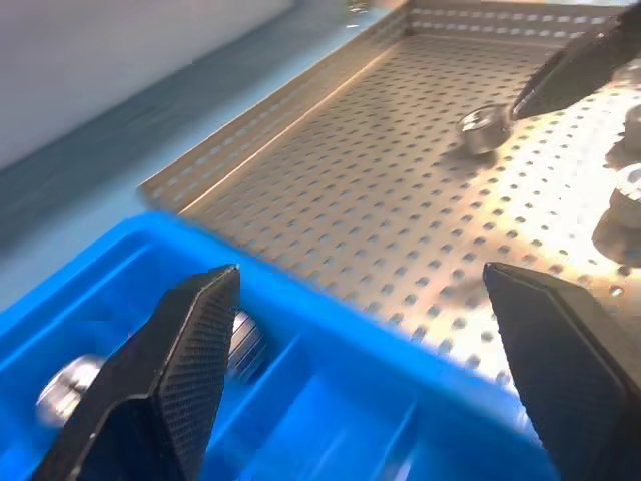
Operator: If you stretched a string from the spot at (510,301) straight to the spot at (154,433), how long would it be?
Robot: 3.0 in.
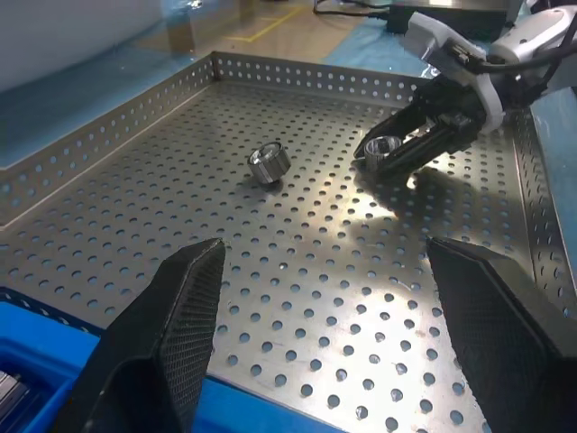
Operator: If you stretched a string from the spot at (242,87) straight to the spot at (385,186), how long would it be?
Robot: 11.3 in.
